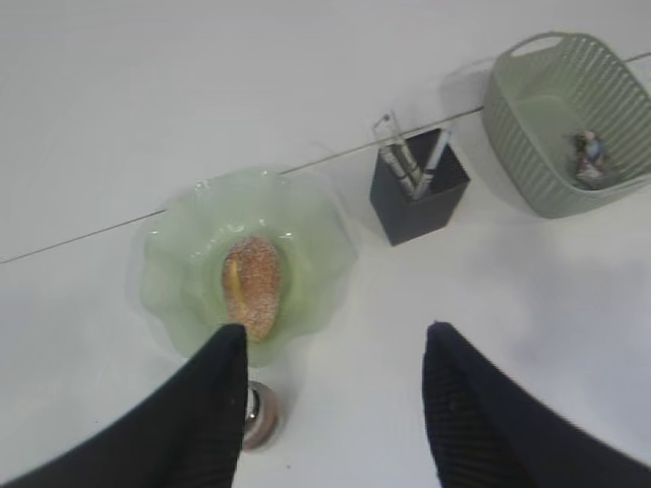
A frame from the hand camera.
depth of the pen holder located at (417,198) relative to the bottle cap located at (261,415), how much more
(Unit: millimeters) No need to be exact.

I'd say 157 mm.

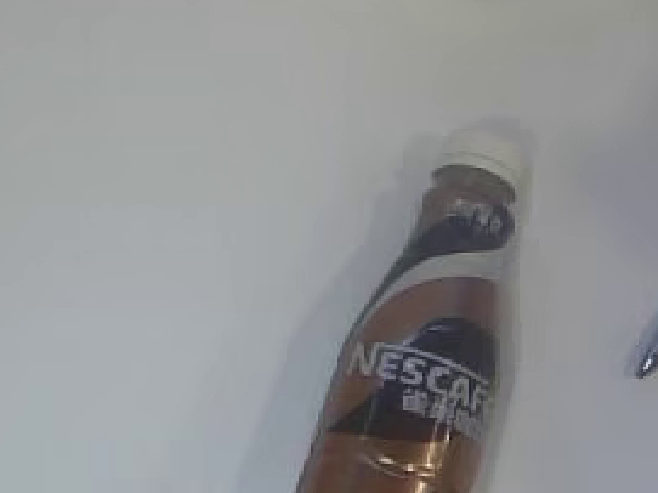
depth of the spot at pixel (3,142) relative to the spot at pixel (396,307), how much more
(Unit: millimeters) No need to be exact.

I'd say 79 mm.

